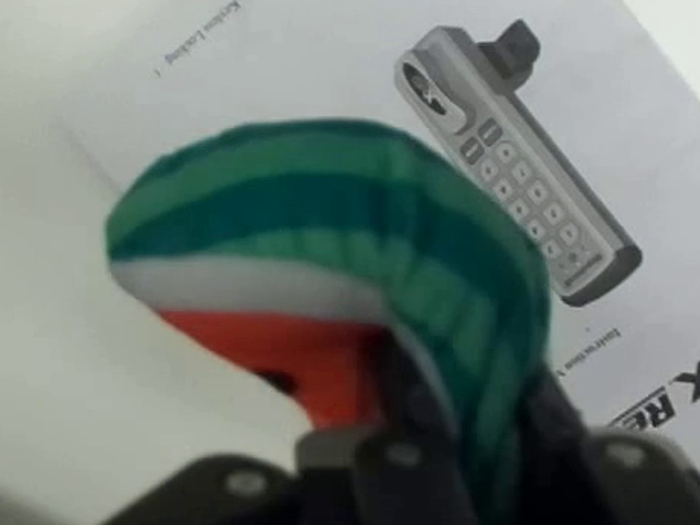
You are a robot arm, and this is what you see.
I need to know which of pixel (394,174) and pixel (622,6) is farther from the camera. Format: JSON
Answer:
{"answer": "pixel (622,6)"}
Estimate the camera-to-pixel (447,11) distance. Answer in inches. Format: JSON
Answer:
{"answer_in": 13.1}
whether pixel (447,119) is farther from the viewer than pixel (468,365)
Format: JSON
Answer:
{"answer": true}
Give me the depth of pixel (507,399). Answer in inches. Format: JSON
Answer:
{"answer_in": 6.0}
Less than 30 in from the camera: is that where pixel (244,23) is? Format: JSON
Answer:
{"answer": true}
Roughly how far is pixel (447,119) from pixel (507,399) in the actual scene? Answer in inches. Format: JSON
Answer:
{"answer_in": 7.9}
